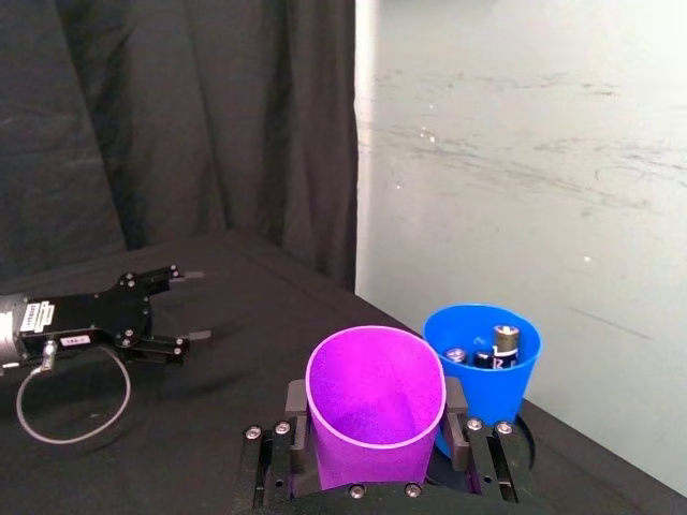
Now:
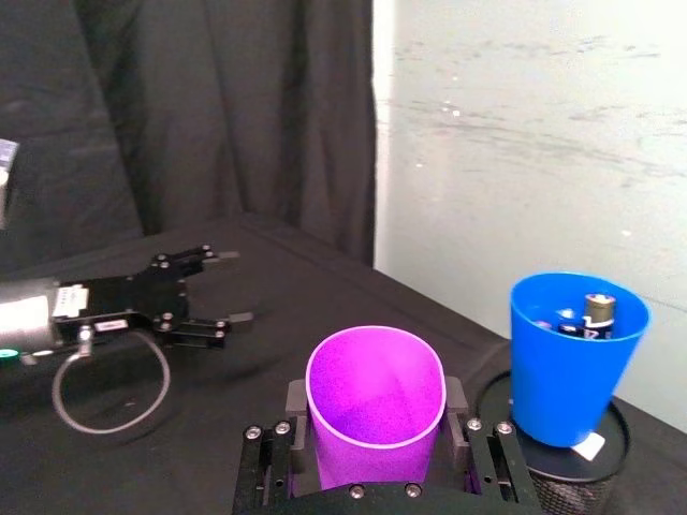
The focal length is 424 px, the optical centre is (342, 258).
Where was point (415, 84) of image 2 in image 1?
[395, 109]
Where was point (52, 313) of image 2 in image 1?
[18, 328]
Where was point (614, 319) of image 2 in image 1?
[518, 348]
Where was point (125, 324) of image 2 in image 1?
[88, 340]
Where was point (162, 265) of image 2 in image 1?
[129, 284]
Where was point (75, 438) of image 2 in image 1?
[35, 448]
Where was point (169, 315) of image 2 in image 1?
[130, 332]
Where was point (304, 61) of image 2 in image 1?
[288, 85]
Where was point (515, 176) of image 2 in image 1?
[486, 201]
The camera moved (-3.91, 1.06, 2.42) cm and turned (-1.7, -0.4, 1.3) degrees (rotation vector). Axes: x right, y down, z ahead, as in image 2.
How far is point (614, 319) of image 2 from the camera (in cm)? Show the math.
Match in image 1: (518, 348)
Lens distortion: small
With the camera's turn undone = (518, 348) rotated by (1.7, 0.4, -1.3) degrees = (522, 331)
Shift in x = 522 − 614 = -92 px
Pixels from centre = 522 − 342 = 180 px
Depth = (focal length × move right − pixels from centre × move ahead) / shift = (424 × (-3.91) − 180 × 2.42) / (-92) = (-1657.84 − 435.6) / (-92) = -2093.44 / (-92) = 22.8 cm
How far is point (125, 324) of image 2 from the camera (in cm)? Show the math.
Match in image 1: (88, 340)
Lens distortion: small
With the camera's turn undone = (88, 340) rotated by (1.7, 0.4, -1.3) degrees = (95, 332)
Shift in x = 95 − 125 = -30 px
Pixels from centre = 95 − 342 = -247 px
Depth = (focal length × move right − pixels from centre × move ahead) / shift = (424 × (-3.91) − (-247) × 2.42) / (-30) = (-1657.84 − (-597.74)) / (-30) = -1060.1 / (-30) = 35.3 cm
